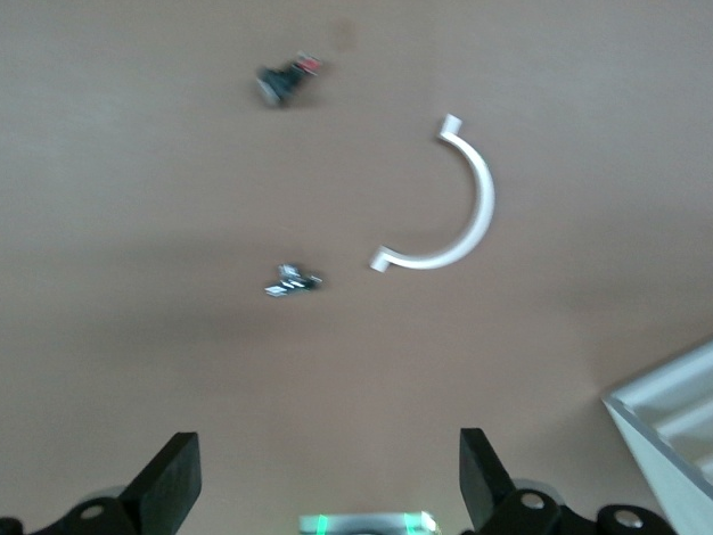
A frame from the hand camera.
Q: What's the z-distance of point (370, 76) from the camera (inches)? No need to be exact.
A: Point (370, 76) sits about 19in away.
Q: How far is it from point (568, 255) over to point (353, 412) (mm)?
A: Roughly 345mm in a straight line.
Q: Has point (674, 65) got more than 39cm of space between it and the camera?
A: Yep
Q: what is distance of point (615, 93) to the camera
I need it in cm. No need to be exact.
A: That's 50cm.
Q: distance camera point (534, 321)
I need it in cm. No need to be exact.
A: The depth is 56cm.
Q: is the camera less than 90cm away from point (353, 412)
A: Yep
